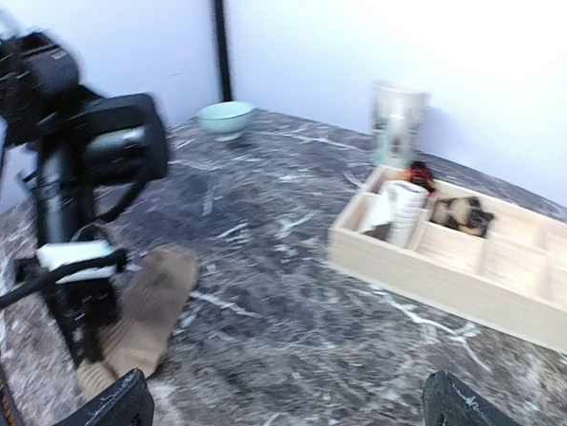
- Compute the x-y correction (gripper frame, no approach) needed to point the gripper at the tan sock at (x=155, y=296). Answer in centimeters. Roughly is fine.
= 14 to the left; 11 down
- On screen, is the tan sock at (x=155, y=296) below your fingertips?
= no
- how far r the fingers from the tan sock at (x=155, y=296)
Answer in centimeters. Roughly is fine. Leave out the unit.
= 26
